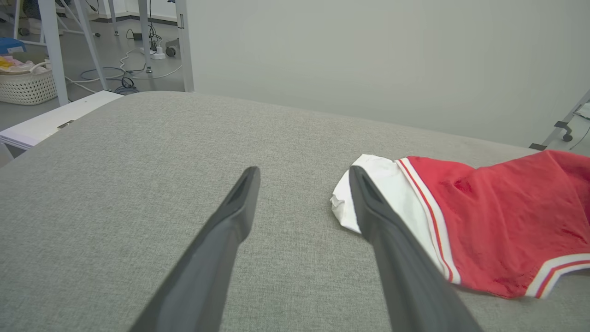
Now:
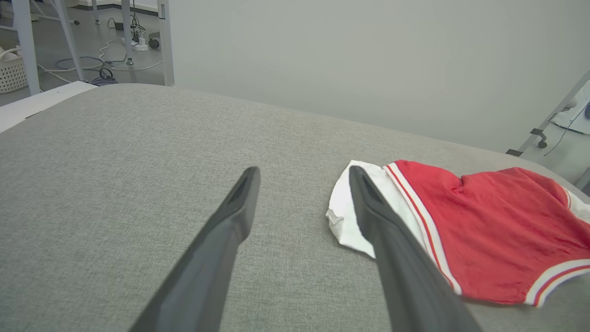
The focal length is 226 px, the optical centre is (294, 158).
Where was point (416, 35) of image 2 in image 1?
[432, 30]
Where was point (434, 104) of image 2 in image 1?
[453, 100]
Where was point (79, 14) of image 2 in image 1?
[100, 27]
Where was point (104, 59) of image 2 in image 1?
[125, 68]
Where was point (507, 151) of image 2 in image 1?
[530, 145]
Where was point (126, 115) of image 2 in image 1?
[154, 121]
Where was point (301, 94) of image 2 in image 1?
[316, 95]
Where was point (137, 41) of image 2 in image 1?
[155, 50]
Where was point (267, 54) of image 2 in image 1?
[282, 57]
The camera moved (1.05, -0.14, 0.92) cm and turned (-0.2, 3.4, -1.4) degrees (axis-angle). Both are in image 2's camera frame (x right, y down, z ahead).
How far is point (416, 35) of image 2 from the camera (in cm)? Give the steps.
In image 1: (432, 30)
Lens distortion: small
With the camera's turn undone = (432, 30) rotated by (0.2, -3.4, 1.4) degrees = (417, 36)
Parallax in x = 417 - 416 = 1 px, too small to triangulate
Estimated depth ~ 56.9 cm
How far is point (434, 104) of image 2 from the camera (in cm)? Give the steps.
In image 1: (453, 100)
Lens distortion: small
With the camera's turn undone = (453, 100) rotated by (0.2, -3.4, 1.4) degrees = (435, 105)
Parallax in x = 435 - 434 = 1 px, too small to triangulate
Estimated depth ~ 68.1 cm
